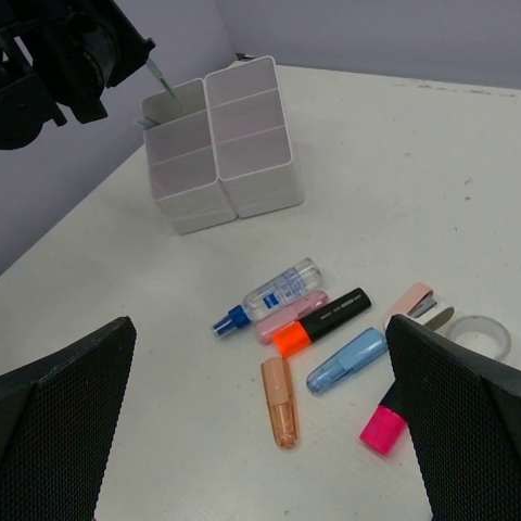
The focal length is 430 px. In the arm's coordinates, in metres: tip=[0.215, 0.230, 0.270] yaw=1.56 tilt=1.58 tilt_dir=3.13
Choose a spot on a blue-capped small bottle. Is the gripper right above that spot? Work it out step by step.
Blue-capped small bottle: at (303, 277)
Going straight down, the gripper lands at: (368, 489)
Error right in the image: about -0.034 m
Error up in the image: about 0.203 m
Image right, in the arm's axes = (cos(yaw), sin(yaw)) = (cos(1.56), sin(1.56)) = (0.011, 1.000)
Image up, in the arm's axes = (-sin(yaw), cos(yaw)) = (-1.000, 0.011)
Move = error right * image right + error up * image up = -0.034 * (0.011, 1.000) + 0.203 * (-1.000, 0.011) = (-0.203, -0.032) m
Target = tip + move = (0.215, 0.230) + (-0.203, -0.032) = (0.012, 0.198) m
Length of the move = sqrt((-0.203)^2 + (-0.032)^2) = 0.206 m
Lined up (within 0.02 m)? 0.206 >= 0.02, so no
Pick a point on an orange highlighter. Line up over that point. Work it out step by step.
Orange highlighter: at (274, 369)
Going straight down, the gripper lands at: (368, 489)
Error right in the image: about -0.071 m
Error up in the image: about 0.107 m
Image right, in the arm's axes = (cos(yaw), sin(yaw)) = (cos(1.56), sin(1.56)) = (0.011, 1.000)
Image up, in the arm's axes = (-sin(yaw), cos(yaw)) = (-1.000, 0.011)
Move = error right * image right + error up * image up = -0.071 * (0.011, 1.000) + 0.107 * (-1.000, 0.011) = (-0.108, -0.070) m
Target = tip + move = (0.215, 0.230) + (-0.108, -0.070) = (0.107, 0.160) m
Length of the move = sqrt((-0.108)^2 + (-0.070)^2) = 0.129 m
Lined up to begin with (within 0.02 m)? 0.129 >= 0.02, so no
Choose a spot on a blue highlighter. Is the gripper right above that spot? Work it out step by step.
Blue highlighter: at (360, 352)
Going straight down, the gripper lands at: (368, 489)
Error right in the image: about 0.012 m
Error up in the image: about 0.112 m
Image right, in the arm's axes = (cos(yaw), sin(yaw)) = (cos(1.56), sin(1.56)) = (0.011, 1.000)
Image up, in the arm's axes = (-sin(yaw), cos(yaw)) = (-1.000, 0.011)
Move = error right * image right + error up * image up = 0.012 * (0.011, 1.000) + 0.112 * (-1.000, 0.011) = (-0.112, 0.013) m
Target = tip + move = (0.215, 0.230) + (-0.112, 0.013) = (0.103, 0.243) m
Length of the move = sqrt((-0.112)^2 + 0.013^2) = 0.113 m
Lined up (within 0.02 m)? 0.113 >= 0.02, so no
